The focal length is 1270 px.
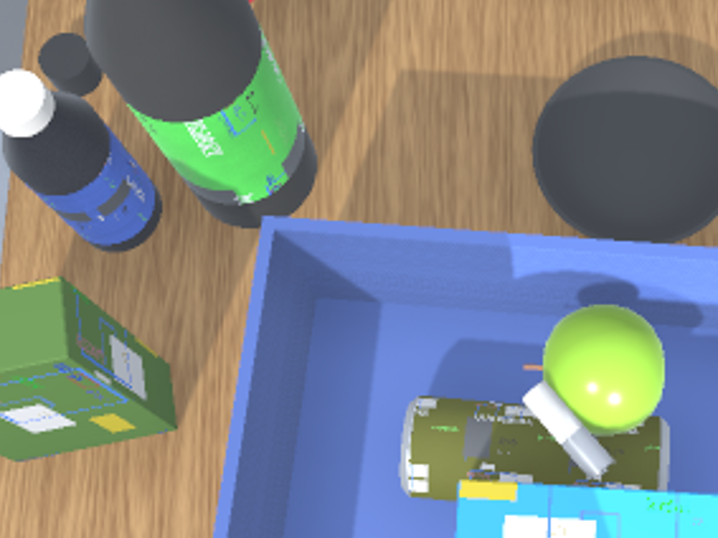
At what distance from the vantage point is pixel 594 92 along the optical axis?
28.88 inches

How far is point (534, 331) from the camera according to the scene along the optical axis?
70.6 cm

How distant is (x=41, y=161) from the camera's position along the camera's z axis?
646mm

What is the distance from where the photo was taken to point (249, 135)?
0.646 m

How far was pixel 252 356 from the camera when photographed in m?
0.602

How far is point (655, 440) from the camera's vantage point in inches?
24.70

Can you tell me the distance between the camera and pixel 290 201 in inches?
29.06

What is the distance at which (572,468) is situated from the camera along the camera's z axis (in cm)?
62.9

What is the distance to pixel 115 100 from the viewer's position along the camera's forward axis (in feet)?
2.600
